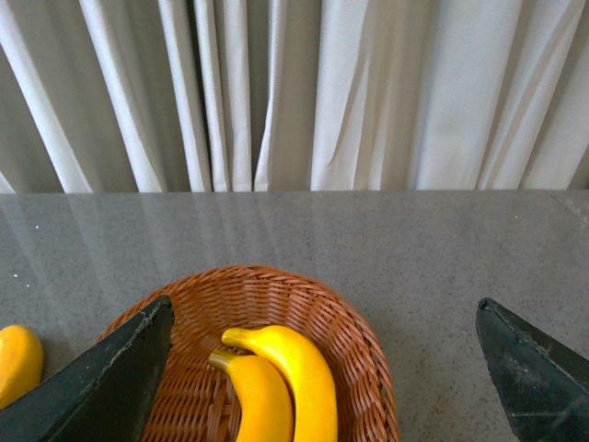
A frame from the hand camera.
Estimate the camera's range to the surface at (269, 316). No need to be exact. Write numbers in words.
Thirty-seven centimetres
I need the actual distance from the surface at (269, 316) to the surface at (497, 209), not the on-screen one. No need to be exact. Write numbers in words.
Forty-three centimetres
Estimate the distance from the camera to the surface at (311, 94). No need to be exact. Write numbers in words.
Fifty-seven centimetres
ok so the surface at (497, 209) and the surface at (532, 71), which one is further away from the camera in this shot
The surface at (497, 209)
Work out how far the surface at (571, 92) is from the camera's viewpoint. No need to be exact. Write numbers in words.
Fifty-three centimetres
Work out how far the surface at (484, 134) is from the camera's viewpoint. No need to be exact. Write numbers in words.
Fifty-seven centimetres
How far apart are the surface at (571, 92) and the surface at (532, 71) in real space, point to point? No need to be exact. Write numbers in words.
Nine centimetres
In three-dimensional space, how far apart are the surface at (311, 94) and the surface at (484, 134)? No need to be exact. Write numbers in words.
Twenty-eight centimetres
